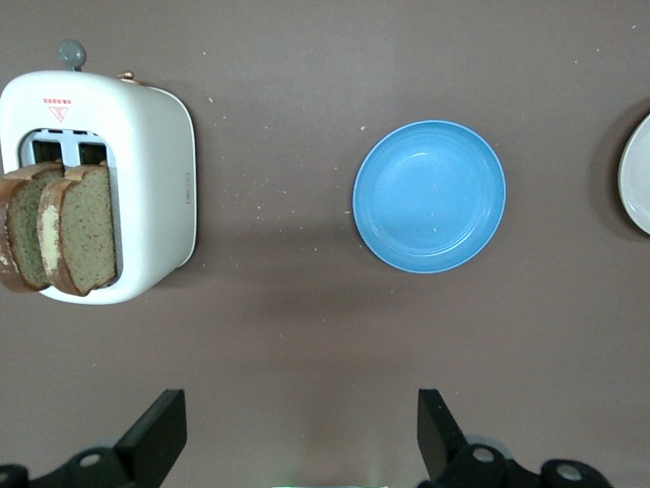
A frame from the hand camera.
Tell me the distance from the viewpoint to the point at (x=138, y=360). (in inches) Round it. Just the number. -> 23
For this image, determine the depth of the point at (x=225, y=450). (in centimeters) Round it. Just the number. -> 63
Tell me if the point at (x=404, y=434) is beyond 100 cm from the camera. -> no
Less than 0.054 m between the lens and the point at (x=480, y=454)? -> no
